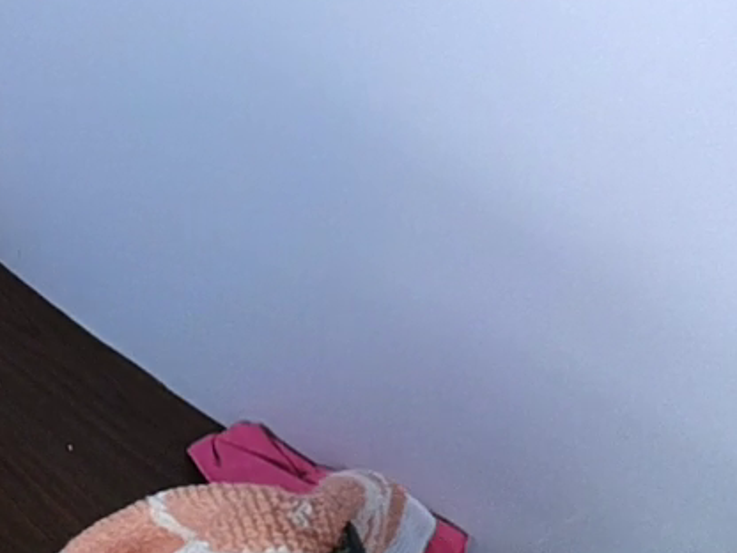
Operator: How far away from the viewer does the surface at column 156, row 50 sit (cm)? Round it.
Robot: 46
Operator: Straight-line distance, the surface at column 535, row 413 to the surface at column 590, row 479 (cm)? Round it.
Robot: 9
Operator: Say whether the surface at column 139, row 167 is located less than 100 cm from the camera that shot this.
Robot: yes
